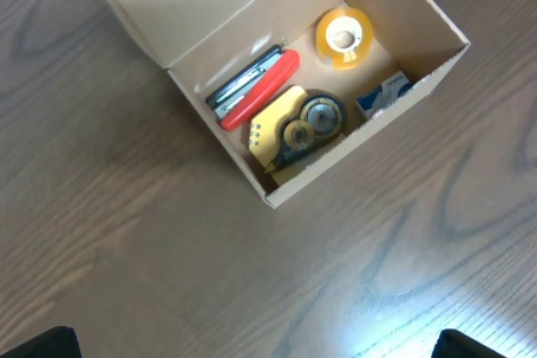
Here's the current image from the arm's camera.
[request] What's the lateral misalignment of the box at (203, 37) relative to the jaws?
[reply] 0.039 m to the left.
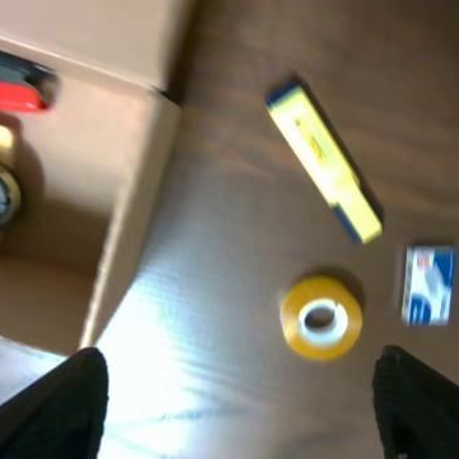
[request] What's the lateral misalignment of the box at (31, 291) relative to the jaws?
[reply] 0.125 m to the left.
